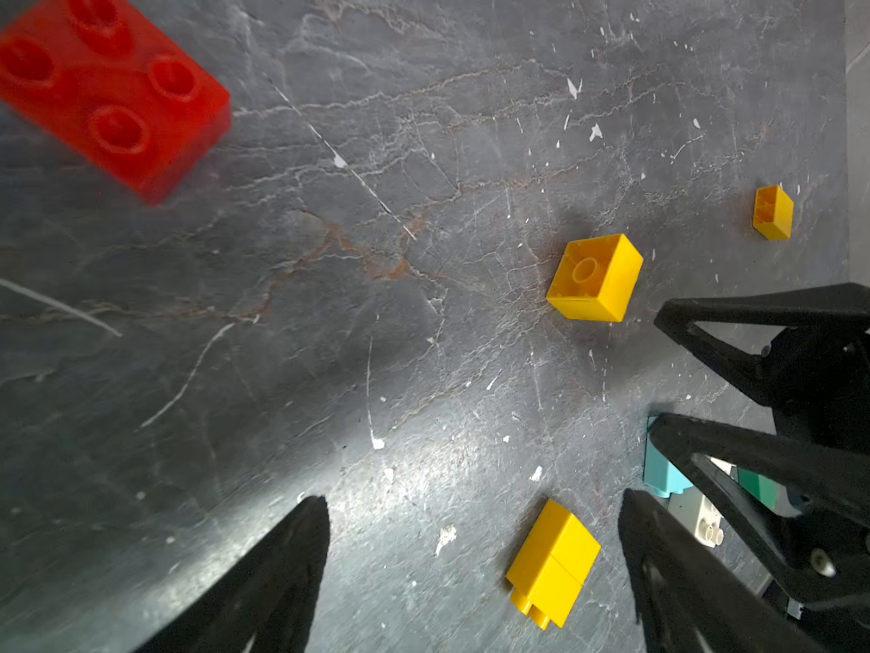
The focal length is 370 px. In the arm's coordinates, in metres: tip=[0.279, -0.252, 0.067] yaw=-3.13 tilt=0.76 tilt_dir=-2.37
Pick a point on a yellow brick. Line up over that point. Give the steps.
Yellow brick: at (554, 565)
Where the gripper would land: (399, 459)
Error right in the picture ≈ 0.067 m
Error up in the picture ≈ -0.054 m
Picture right, in the arm's axes = (cos(yaw), sin(yaw)) = (cos(-3.13), sin(-3.13)) = (-1.000, -0.012)
Picture up, in the arm's axes = (-sin(yaw), cos(yaw)) = (0.012, -1.000)
Move = error right × picture right + error up × picture up = 0.067 × (-1.000, -0.012) + (-0.054) × (0.012, -1.000) = (-0.068, 0.053) m
New position = tip + move = (0.279, -0.252) + (-0.068, 0.053) = (0.211, -0.199) m
Length of the move = √((-0.068)² + 0.053²) = 0.086 m
Already lined up (within 0.02 m)? 0.086 ≥ 0.02, so no
